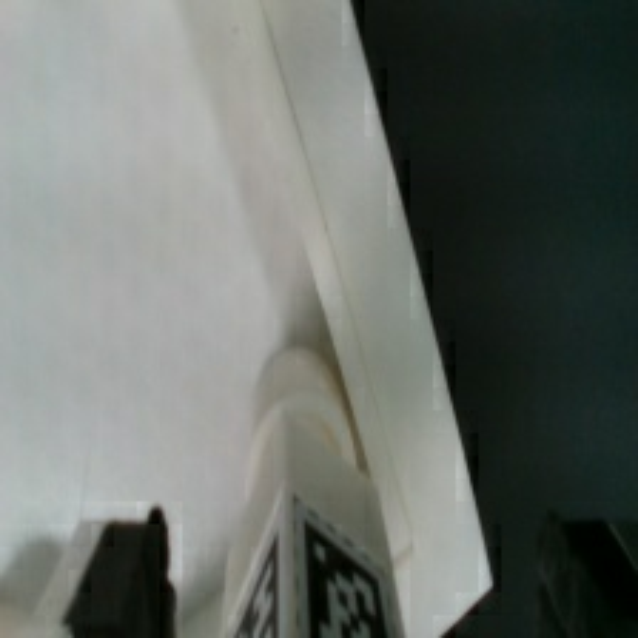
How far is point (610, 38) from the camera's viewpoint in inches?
6.09

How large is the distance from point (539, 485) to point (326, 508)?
0.110 meters

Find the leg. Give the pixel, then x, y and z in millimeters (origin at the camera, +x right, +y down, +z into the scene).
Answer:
[328,556], at (1, 30, 97)

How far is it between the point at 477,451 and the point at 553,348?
0.036 meters

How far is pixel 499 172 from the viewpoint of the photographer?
0.515ft

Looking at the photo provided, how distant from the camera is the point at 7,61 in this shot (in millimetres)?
133

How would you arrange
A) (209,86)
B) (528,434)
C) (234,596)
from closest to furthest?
(234,596)
(209,86)
(528,434)

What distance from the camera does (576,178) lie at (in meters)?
0.160

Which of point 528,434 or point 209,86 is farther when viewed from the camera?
point 528,434

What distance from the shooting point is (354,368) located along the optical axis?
13.2cm

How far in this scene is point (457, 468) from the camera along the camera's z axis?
0.459ft

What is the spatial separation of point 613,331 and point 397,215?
0.101 m

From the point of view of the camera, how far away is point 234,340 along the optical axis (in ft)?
0.503

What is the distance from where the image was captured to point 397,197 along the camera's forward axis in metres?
0.126

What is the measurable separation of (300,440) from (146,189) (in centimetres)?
7.1

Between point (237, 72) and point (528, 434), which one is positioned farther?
point (528, 434)

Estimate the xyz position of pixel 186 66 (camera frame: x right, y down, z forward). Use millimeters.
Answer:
(-42, -43, 140)

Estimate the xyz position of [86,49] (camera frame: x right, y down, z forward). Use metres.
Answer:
(-0.071, -0.045, 0.136)
